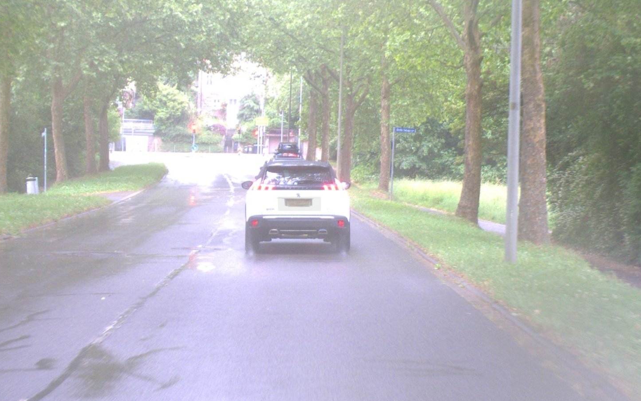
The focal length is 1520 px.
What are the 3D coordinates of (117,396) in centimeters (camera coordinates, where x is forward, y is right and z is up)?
(947, -127, -121)

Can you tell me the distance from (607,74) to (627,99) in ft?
3.14

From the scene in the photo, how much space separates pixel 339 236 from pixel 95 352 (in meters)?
13.2

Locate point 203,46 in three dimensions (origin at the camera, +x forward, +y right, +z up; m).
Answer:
(71.06, -5.49, 7.16)

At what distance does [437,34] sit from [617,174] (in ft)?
26.6

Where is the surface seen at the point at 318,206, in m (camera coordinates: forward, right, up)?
(24.42, -0.02, -0.10)

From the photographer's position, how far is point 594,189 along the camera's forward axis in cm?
4527

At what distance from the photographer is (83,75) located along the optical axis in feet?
260

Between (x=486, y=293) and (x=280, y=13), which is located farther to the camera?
(x=280, y=13)

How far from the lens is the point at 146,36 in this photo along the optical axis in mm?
70685

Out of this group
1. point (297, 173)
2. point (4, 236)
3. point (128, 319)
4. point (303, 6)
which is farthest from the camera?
point (303, 6)

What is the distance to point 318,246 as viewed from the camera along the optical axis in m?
24.6

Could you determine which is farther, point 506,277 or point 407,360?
point 506,277

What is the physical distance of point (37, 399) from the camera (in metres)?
9.43

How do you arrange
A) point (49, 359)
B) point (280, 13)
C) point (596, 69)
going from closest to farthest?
point (49, 359) → point (596, 69) → point (280, 13)

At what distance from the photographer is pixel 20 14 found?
41.7 metres

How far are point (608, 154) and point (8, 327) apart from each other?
33.7 m

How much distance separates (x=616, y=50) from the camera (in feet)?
131

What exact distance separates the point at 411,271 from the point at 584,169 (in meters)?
26.8

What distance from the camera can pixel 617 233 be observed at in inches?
1795

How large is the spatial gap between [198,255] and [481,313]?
9.72m

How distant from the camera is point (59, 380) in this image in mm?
10074

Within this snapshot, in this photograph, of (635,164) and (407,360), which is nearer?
(407,360)
